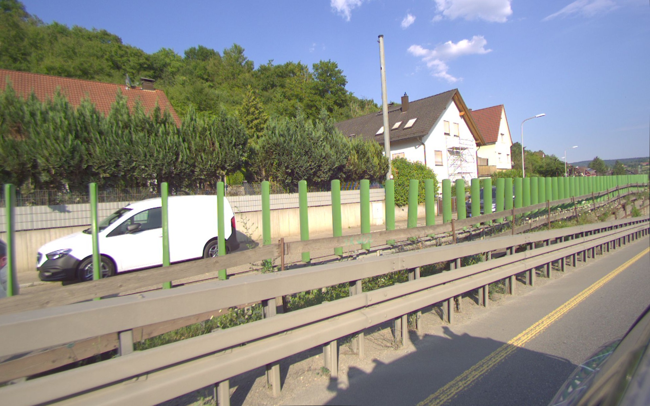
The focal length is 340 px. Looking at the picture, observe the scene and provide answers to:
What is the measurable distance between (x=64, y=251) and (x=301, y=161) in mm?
8443

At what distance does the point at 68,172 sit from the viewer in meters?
9.73

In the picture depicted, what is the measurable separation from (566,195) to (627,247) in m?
2.42

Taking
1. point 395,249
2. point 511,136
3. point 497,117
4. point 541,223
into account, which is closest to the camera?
point 395,249

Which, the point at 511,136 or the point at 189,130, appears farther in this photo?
the point at 511,136

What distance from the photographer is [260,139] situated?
1433 cm

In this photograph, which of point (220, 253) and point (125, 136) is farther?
point (125, 136)

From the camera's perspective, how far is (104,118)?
9.92 m

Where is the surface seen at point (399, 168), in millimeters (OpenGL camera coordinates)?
(4477, 1666, -19027)

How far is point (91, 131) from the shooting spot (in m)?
9.40

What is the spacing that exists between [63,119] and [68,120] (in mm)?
314

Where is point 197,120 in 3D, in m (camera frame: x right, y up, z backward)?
(-4.29, 2.62, -11.71)

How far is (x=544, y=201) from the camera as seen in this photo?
9.80 m

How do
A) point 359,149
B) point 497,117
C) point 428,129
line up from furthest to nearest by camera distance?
point 497,117, point 428,129, point 359,149

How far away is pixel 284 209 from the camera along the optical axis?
1409 cm

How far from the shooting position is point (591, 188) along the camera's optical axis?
1468cm

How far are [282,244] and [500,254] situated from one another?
6.96 metres

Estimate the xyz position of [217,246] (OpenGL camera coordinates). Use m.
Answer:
(-2.75, -1.23, -9.01)

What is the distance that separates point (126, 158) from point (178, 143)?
1596mm

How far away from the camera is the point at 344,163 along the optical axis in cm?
1537

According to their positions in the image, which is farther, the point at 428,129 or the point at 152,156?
the point at 428,129

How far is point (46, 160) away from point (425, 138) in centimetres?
2521

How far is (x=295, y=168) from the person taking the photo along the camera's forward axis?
13.8 metres
